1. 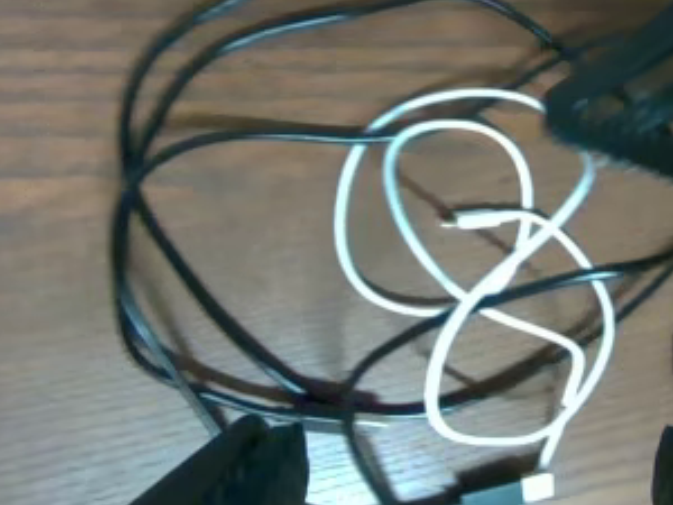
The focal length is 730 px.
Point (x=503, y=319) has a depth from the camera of 314 mm.
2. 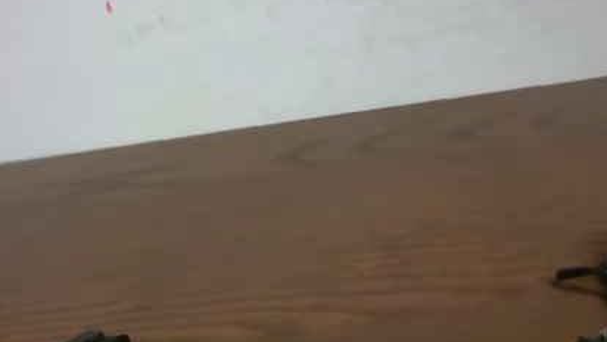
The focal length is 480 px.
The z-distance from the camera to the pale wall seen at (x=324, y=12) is 563 mm.
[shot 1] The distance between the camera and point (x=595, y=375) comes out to 319 mm.
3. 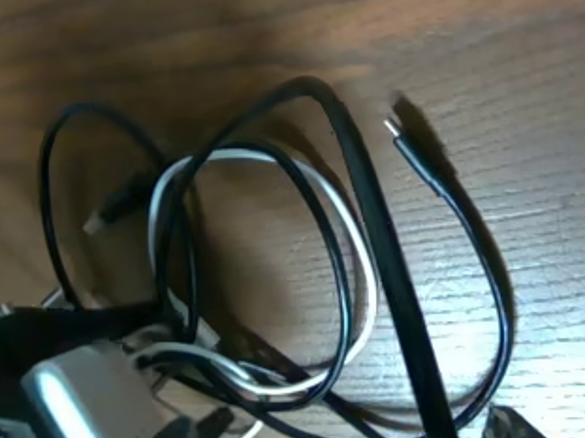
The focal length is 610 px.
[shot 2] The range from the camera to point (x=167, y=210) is 482 mm.
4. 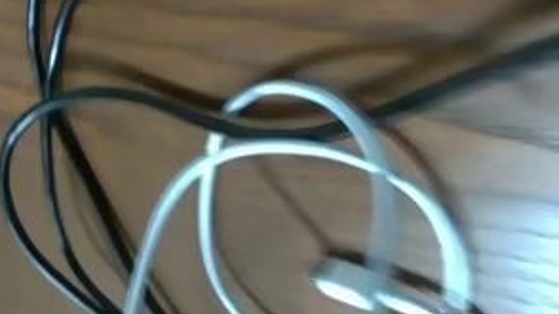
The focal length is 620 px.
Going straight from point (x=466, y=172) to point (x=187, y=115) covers 86 mm.
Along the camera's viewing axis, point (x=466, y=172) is 132 mm out.
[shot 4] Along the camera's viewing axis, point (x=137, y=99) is 195 mm out.
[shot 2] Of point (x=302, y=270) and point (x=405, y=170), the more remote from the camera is point (x=405, y=170).
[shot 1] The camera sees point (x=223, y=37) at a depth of 300 mm.
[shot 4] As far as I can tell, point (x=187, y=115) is 183 mm from the camera.
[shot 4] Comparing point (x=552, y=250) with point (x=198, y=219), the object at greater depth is point (x=198, y=219).
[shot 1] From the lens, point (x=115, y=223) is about 298 mm away.
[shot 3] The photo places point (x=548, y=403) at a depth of 209 mm.
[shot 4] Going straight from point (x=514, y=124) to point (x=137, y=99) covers 118 mm.
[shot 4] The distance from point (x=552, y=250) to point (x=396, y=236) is 36 mm.
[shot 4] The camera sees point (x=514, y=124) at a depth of 121 mm.
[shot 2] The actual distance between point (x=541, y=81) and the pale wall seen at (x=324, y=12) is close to 294 mm.
